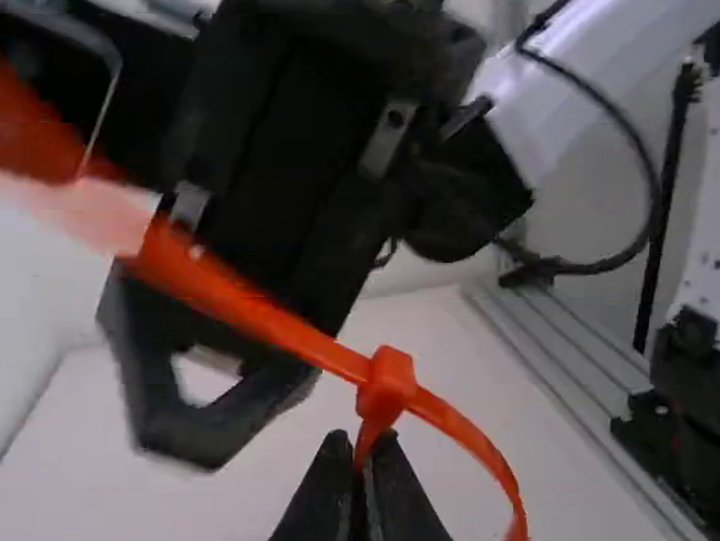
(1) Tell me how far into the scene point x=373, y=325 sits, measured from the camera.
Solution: 862 millimetres.
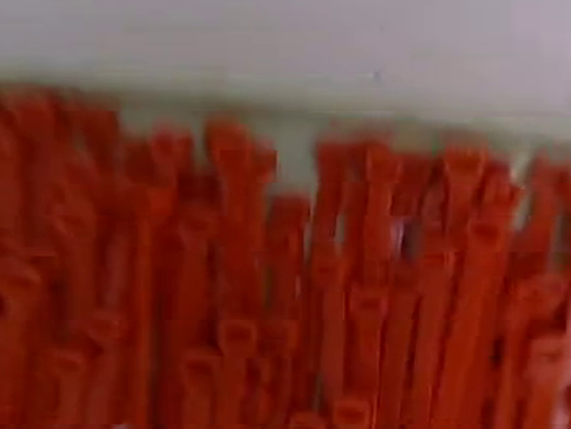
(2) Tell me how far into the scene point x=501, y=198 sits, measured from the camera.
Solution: 160 millimetres.
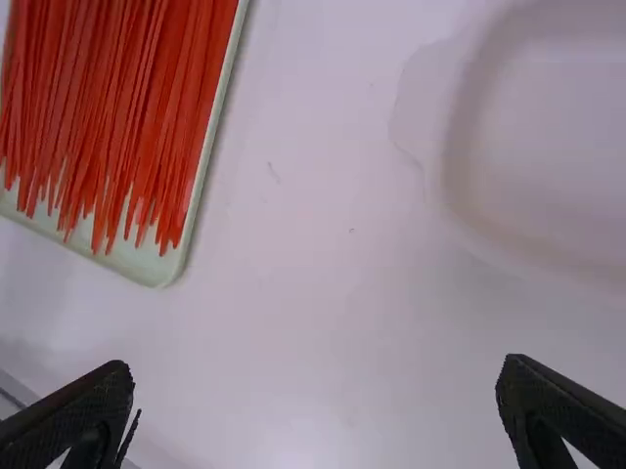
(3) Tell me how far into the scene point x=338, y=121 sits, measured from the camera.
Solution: 258 millimetres.
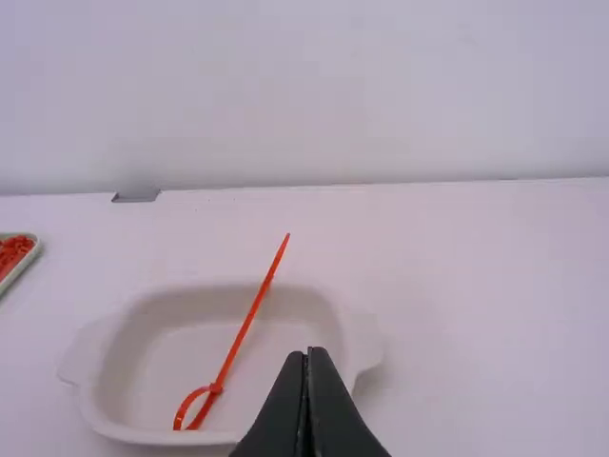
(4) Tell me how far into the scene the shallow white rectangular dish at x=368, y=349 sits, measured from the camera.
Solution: 282 millimetres.
